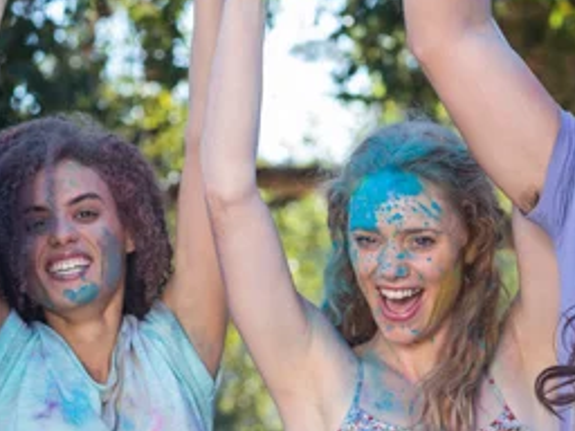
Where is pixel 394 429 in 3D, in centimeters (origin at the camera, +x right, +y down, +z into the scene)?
(21, 43, 379)

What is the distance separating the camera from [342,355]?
12.9 ft

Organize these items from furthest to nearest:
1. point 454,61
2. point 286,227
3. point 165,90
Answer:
point 286,227, point 165,90, point 454,61

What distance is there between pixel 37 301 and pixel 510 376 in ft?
3.42

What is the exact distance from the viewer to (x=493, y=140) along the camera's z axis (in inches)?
141

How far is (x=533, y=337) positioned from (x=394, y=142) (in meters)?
0.52

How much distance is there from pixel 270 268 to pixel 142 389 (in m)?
0.43

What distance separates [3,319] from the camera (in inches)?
161

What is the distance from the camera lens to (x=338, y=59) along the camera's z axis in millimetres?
6766

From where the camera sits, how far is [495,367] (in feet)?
12.8

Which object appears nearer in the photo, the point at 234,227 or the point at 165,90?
the point at 234,227

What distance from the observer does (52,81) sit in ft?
19.9

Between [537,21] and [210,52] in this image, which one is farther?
[537,21]

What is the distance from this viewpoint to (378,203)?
398 centimetres

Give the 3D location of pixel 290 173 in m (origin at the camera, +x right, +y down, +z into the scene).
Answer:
(0.01, -0.17, 7.89)

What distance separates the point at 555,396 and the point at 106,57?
4.07m

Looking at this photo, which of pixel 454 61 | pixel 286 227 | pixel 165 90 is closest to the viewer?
pixel 454 61

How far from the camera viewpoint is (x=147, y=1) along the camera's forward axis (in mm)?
7498

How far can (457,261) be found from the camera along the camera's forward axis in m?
3.97

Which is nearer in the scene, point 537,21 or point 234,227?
point 234,227

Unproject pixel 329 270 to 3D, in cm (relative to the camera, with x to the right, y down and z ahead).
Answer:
(9, 12, 420)

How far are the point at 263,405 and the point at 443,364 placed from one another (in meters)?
8.82

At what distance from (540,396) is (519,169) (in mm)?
593
